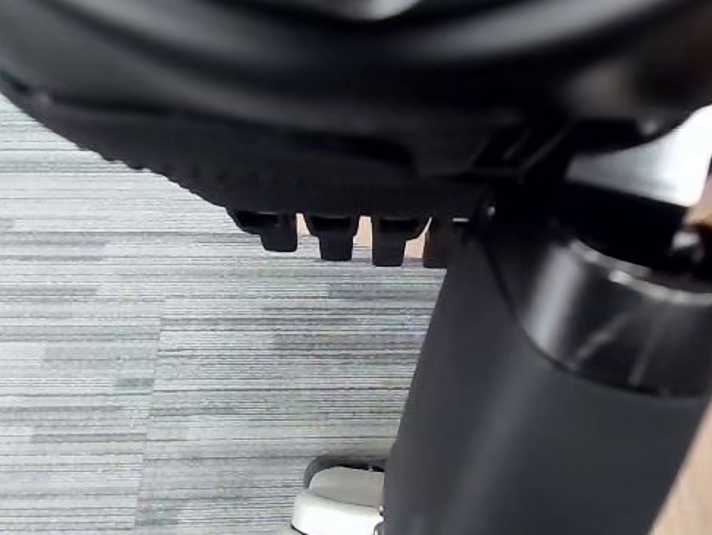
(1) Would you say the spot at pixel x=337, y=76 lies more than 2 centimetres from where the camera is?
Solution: yes
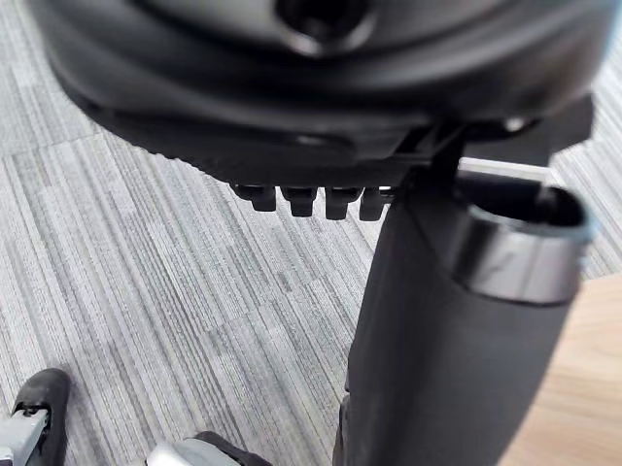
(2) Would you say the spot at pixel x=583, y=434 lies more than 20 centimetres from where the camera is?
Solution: yes
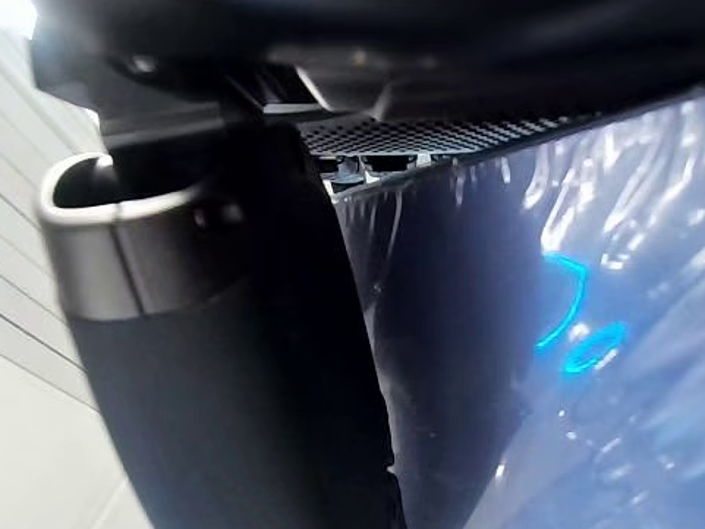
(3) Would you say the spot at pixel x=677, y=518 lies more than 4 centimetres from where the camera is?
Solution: yes
